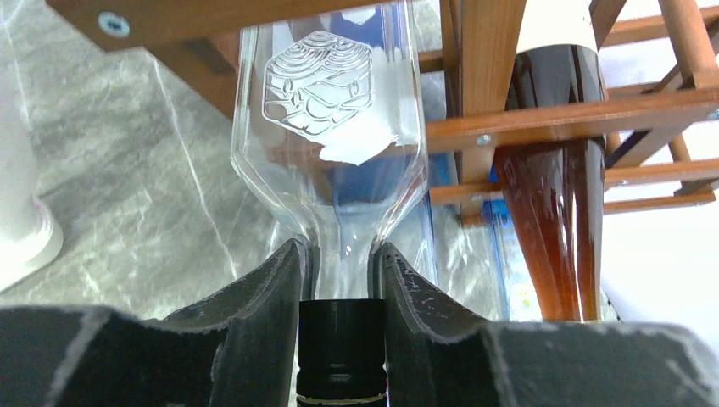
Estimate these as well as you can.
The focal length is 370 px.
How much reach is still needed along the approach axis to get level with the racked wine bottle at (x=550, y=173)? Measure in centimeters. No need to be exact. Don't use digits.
seven centimetres
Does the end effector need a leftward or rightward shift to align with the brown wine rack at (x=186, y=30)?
left
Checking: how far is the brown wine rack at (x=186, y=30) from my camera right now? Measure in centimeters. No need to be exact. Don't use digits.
ten centimetres
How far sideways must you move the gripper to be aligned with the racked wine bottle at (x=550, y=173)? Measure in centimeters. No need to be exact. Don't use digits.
right: twelve centimetres
